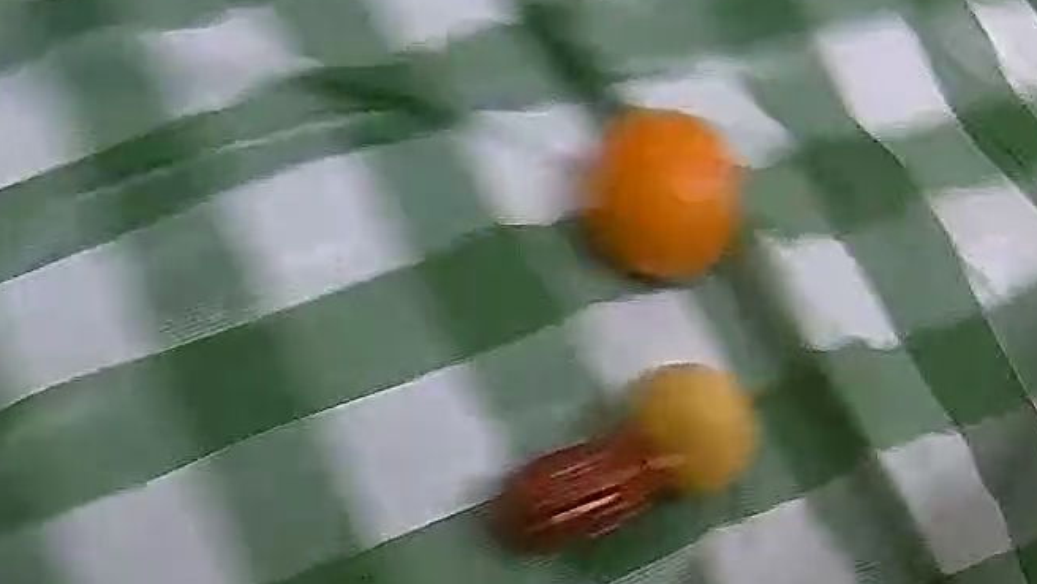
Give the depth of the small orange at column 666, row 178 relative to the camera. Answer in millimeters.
257
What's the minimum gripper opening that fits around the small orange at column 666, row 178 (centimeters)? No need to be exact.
3
